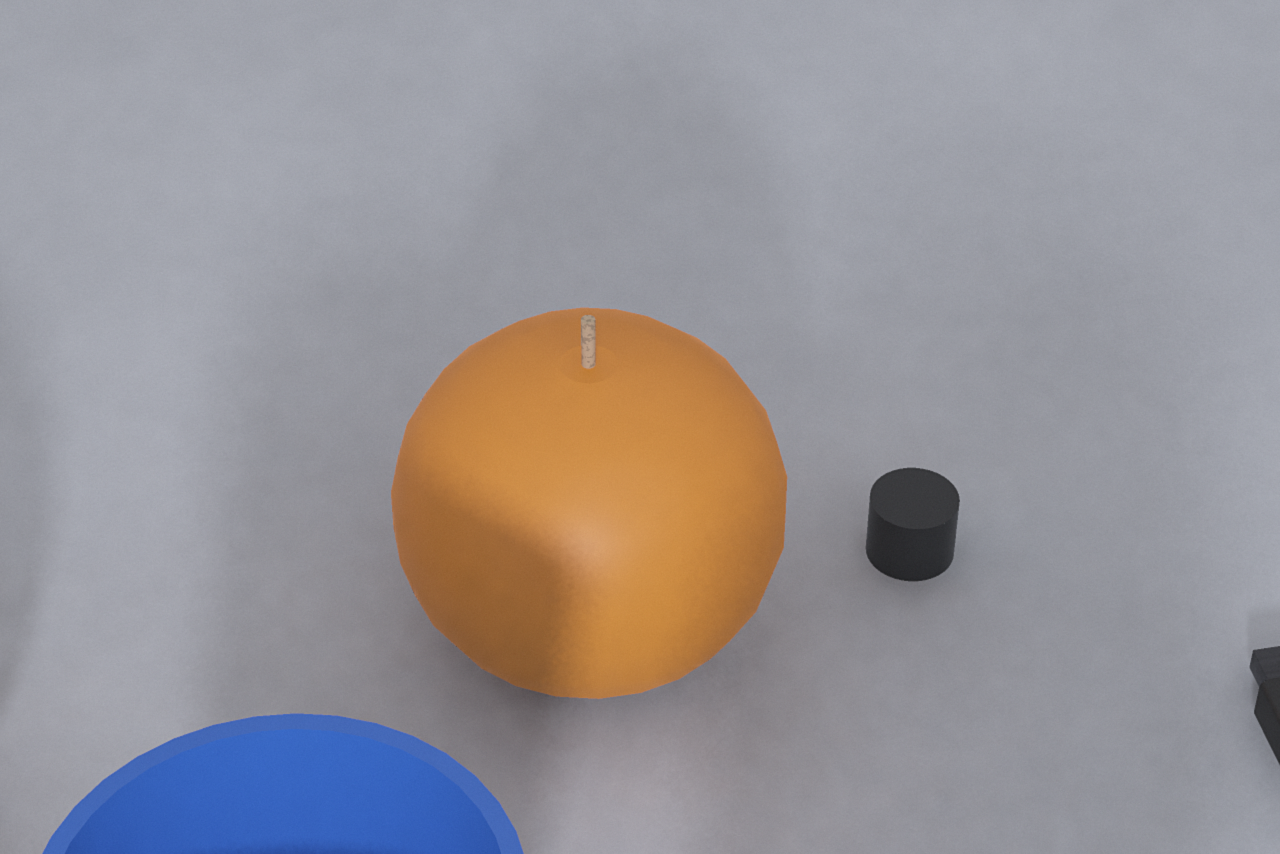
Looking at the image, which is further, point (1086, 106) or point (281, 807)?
point (1086, 106)

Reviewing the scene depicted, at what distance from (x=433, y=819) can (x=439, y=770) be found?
0.010 m

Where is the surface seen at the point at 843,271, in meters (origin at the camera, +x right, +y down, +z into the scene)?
(0.045, -0.034, 0.625)

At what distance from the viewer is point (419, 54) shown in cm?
68.7

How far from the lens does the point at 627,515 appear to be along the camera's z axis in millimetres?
485

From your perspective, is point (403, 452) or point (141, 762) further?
point (403, 452)

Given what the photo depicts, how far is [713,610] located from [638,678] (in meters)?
0.019

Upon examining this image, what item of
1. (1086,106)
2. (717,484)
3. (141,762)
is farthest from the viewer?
(1086,106)

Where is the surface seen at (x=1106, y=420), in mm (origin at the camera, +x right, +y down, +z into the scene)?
(97, -1, 588)

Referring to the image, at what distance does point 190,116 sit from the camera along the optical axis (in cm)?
66.8

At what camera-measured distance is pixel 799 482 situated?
574 millimetres

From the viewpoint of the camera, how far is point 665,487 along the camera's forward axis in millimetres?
487

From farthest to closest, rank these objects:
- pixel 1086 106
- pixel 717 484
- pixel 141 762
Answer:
pixel 1086 106
pixel 717 484
pixel 141 762

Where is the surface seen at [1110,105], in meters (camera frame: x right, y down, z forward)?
(0.112, -0.077, 0.673)

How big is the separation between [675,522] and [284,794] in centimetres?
10.1

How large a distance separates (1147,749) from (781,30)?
0.796ft

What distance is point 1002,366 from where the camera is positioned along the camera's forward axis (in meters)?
0.601

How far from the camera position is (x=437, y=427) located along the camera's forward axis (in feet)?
1.643

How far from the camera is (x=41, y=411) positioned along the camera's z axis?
589 mm

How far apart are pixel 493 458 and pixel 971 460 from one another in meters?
0.129

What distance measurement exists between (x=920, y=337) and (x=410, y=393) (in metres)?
0.110

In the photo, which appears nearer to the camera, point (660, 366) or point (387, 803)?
point (387, 803)

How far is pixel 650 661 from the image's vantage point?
49.9 centimetres
